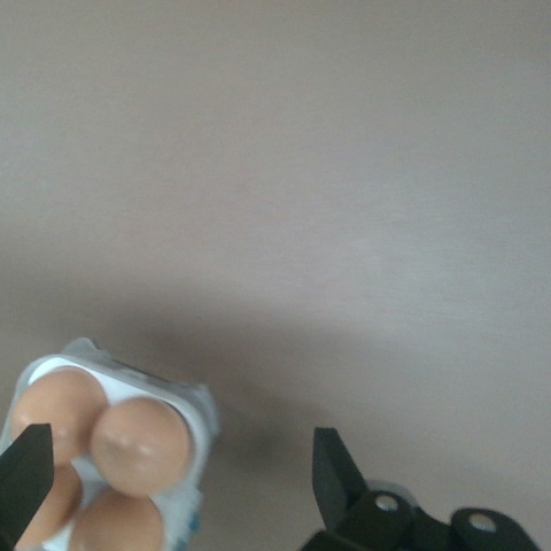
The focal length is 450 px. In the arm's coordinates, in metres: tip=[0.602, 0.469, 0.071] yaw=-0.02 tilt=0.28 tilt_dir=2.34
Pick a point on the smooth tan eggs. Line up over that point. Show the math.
Smooth tan eggs: pixel (139, 442)
Spot straight below the gripper: (223, 398)
Offset right in the image ≈ -0.027 m
Offset up in the image ≈ -0.009 m
Image right, in the arm's axes = (cos(yaw), sin(yaw)) = (cos(-0.02), sin(-0.02)) = (1.000, -0.020)
Image up, in the arm's axes = (-sin(yaw), cos(yaw)) = (0.020, 1.000)
Move = offset right × image right + offset up × image up = -0.027 × (1.000, -0.020) + (-0.009) × (0.020, 1.000) = (-0.027, -0.008) m
New position = tip + move = (0.602, 0.469) + (-0.027, -0.008) = (0.575, 0.461) m
Distance to move = √((-0.027)² + (-0.008)²) = 0.028 m
Lined up before the move (within 0.02 m)? 0.028 ≥ 0.02, so no
